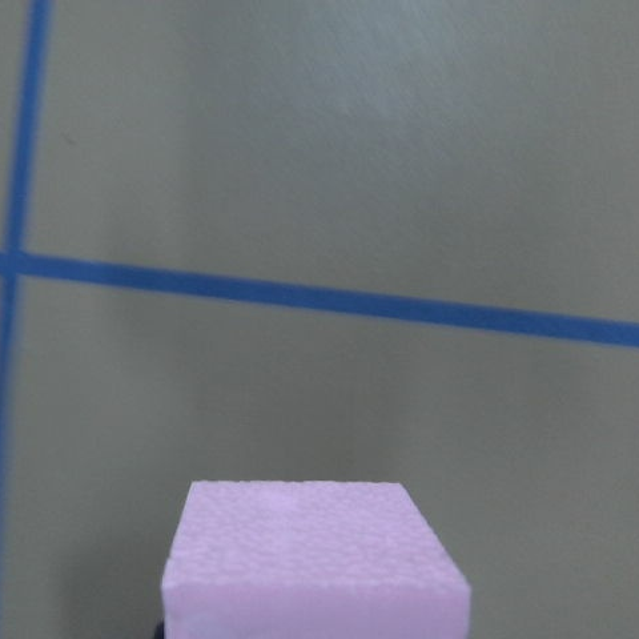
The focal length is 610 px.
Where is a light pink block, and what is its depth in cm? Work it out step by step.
Pixel: (274, 559)
Endpoints: (168, 560), (450, 560)
Apparent span = 450 - 168 = 282 px
Physical span: about 4.6 cm
Distance = focal length * physical span / apparent span = 610 * 4.6 / 282 = 10.0 cm
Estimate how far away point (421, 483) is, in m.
0.259
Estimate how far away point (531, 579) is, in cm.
25.5
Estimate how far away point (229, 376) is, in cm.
26.5
